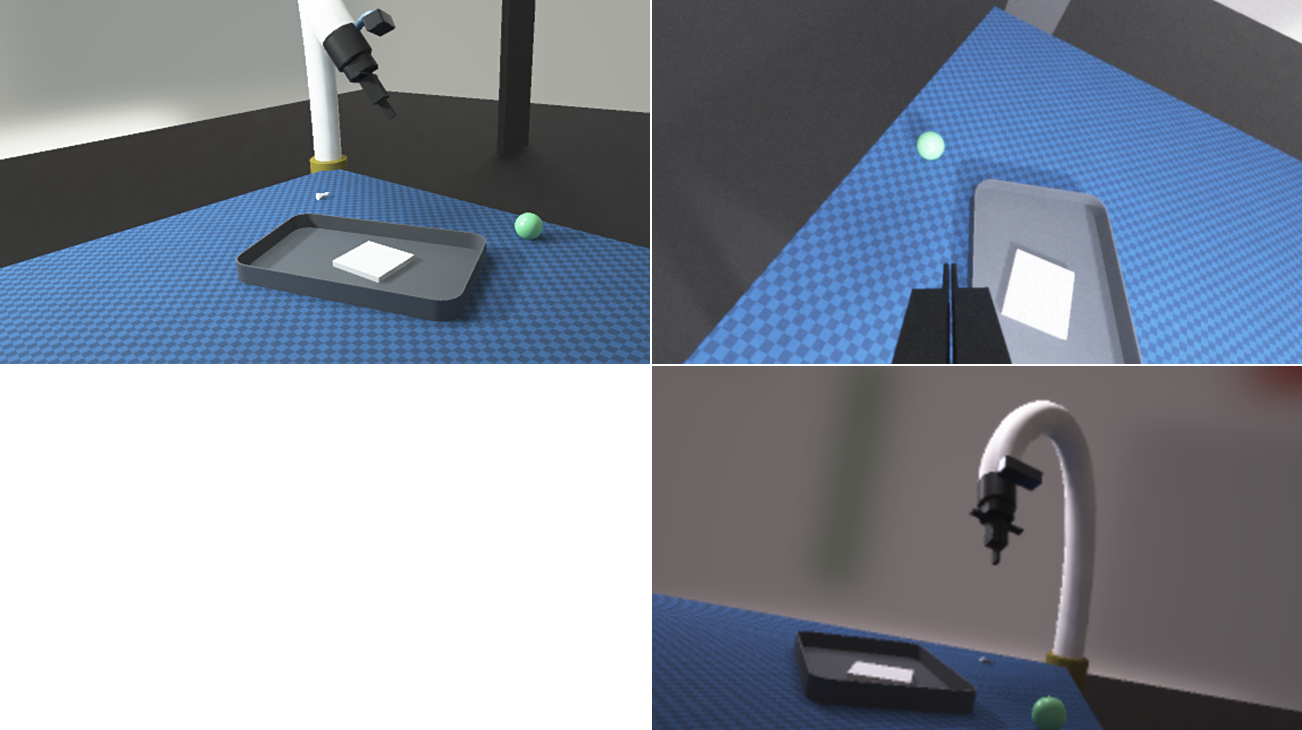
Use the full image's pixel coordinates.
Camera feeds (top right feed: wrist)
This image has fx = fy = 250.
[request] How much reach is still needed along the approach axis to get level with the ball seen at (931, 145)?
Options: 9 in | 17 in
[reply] 9 in
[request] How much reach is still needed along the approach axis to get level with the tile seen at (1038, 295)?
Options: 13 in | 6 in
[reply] 6 in
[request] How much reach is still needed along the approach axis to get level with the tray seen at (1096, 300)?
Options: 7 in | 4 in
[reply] 7 in
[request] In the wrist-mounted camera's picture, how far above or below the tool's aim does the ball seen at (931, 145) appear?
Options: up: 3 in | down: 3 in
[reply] up: 3 in
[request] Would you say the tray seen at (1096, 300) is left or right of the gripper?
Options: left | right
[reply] right
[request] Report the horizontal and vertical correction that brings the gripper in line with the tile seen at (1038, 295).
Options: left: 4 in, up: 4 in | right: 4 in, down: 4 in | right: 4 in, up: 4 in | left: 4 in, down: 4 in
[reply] right: 4 in, down: 4 in
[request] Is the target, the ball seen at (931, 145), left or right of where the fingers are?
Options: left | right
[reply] left
